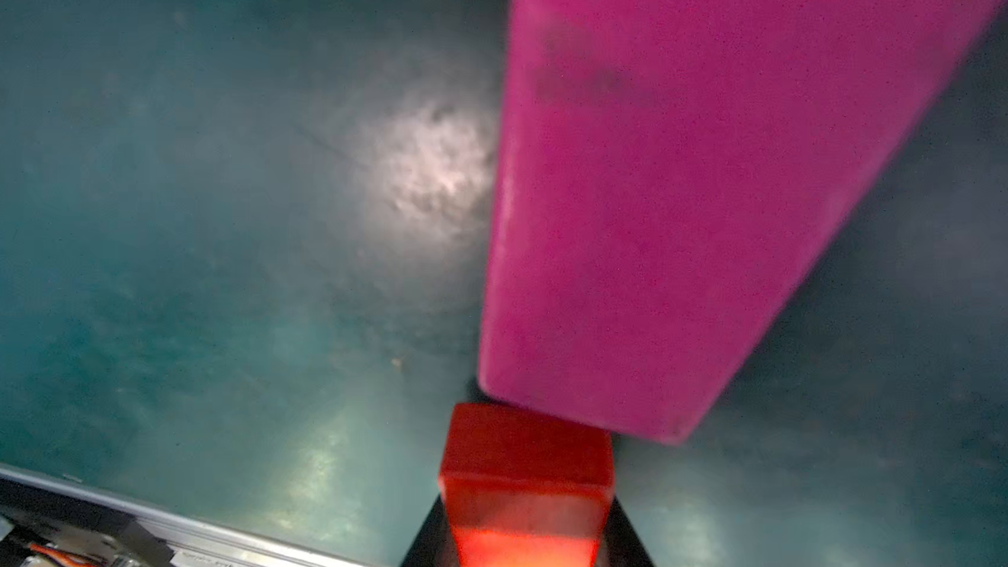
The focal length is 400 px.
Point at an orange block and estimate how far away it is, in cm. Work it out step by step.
Pixel: (526, 480)
Edge pixels: (440, 490), (602, 525)
Apparent span = √((602 - 440)² + (525 - 490)²) = 166 px
Real span ≈ 3.2 cm
Depth = focal length · real span / apparent span = 400 · 3.2 / 166 = 7.7 cm
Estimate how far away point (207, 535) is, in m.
0.194
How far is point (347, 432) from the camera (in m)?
0.103
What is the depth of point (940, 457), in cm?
6.9
